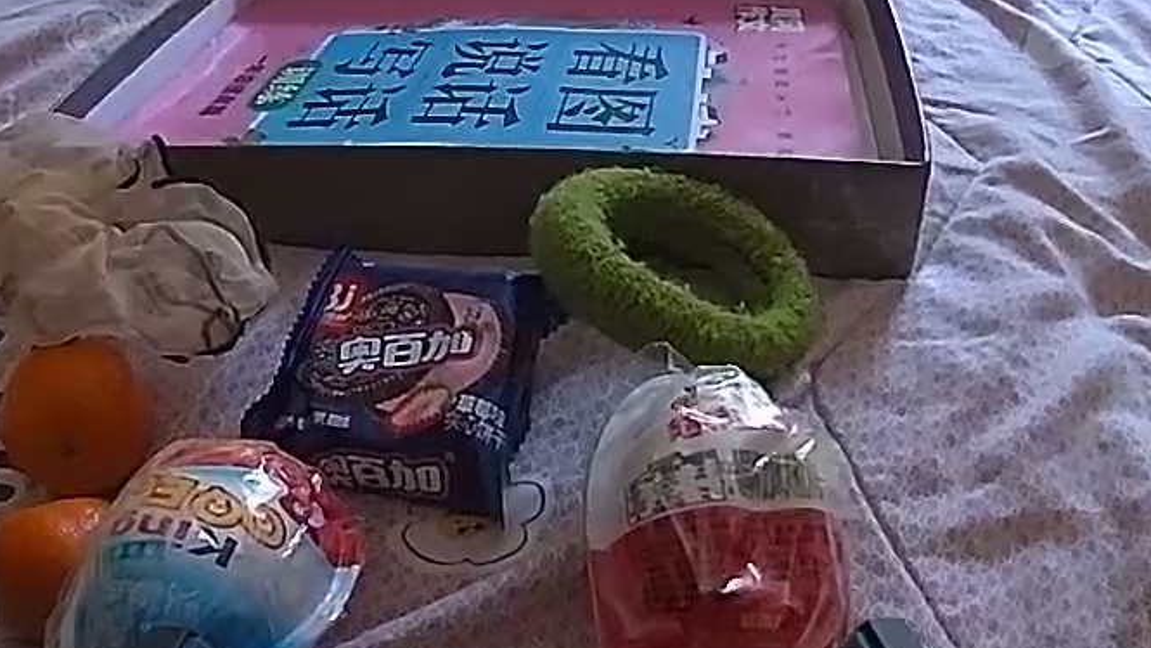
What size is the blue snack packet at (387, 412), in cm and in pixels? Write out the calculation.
Physical span ≈ 5.9 cm
Opposite edges: (365, 492), (429, 267)
Span in the image = √((429 - 365)² + (492 - 267)²) = 234 px
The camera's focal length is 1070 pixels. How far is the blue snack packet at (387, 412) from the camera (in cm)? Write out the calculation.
Depth = focal length · physical span / span in the image = 1070 · 5.9 / 234 = 27.0 cm
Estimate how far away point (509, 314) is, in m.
0.25
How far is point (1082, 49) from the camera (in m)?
0.42
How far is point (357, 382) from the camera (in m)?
0.25
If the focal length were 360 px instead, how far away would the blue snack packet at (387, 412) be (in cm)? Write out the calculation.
Depth = focal length · physical span / span in the image = 360 · 5.9 / 234 = 9.1 cm
